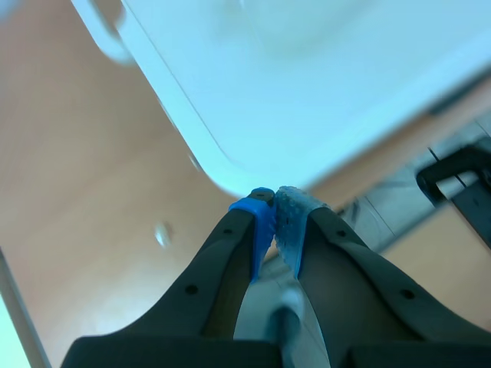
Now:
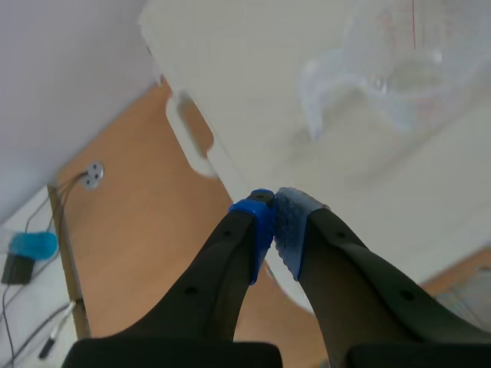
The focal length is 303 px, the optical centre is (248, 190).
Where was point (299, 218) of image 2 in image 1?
on the gripper
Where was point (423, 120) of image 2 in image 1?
out of view
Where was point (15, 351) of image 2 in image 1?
out of view
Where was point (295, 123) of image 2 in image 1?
out of view
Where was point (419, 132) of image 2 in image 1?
out of view
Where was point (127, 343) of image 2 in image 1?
on the gripper
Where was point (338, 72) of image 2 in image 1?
out of view
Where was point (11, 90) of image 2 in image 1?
out of view
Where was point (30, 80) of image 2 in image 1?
out of view
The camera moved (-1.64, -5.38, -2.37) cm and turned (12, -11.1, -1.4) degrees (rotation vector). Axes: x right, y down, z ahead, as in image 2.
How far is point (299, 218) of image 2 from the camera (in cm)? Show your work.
In image 1: it moves with the camera, so can't triangulate
Depth ≈ 11.0 cm
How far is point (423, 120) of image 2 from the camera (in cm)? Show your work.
In image 1: out of view, so can't triangulate
Depth ≈ 25.2 cm
